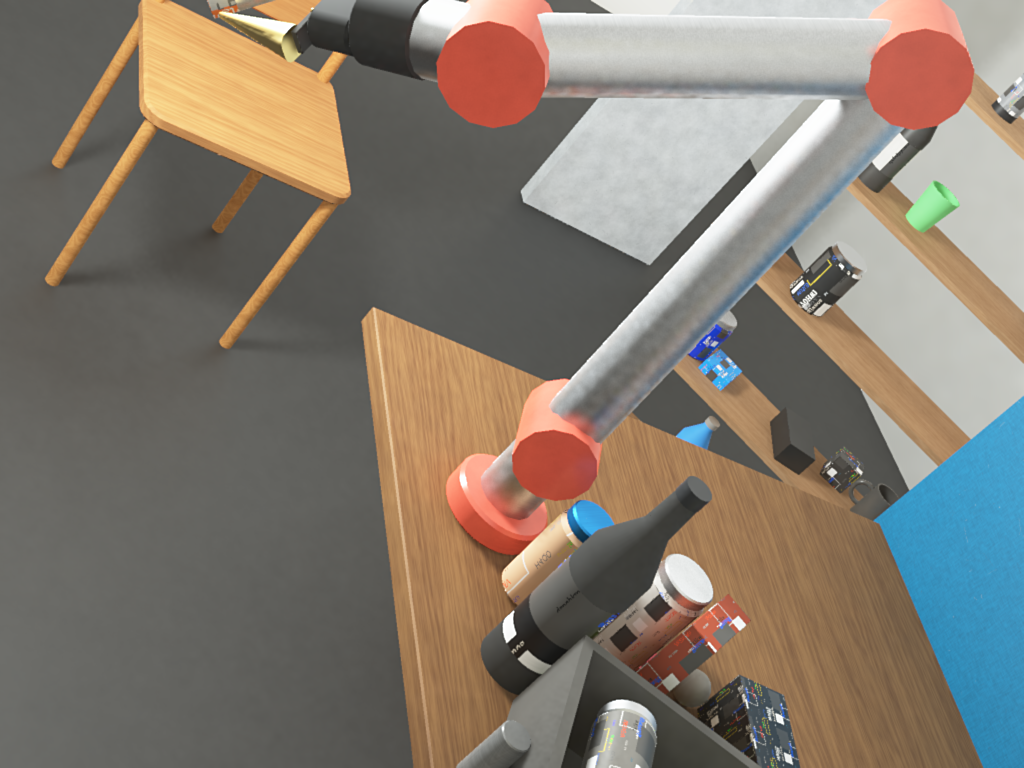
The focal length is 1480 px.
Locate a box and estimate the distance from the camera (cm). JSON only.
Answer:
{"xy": [695, 645], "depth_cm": 147.2}

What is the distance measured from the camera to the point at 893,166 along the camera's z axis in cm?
281.6

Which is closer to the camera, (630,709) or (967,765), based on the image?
(630,709)

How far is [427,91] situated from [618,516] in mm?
2906

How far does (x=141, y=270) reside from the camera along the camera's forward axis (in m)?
3.087

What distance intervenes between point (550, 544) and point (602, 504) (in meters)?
0.292

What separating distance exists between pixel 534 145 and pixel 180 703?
107.46 inches

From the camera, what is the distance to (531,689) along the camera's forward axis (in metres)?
1.461

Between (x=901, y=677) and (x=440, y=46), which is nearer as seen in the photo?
(x=440, y=46)

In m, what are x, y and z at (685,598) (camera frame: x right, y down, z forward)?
(0.179, 0.222, 1.526)

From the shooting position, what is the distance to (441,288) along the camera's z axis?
3.784m

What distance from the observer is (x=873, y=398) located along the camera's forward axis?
114.26 inches

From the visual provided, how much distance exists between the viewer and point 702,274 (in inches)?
56.76

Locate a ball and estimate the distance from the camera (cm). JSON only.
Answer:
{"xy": [693, 689], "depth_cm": 163.0}

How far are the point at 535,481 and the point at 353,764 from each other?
1.148m

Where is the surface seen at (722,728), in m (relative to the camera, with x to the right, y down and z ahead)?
(0.230, 0.377, 1.614)

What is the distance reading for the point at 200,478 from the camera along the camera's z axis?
2.781 meters

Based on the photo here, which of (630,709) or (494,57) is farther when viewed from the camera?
(630,709)

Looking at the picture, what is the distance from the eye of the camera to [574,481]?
5.158 ft
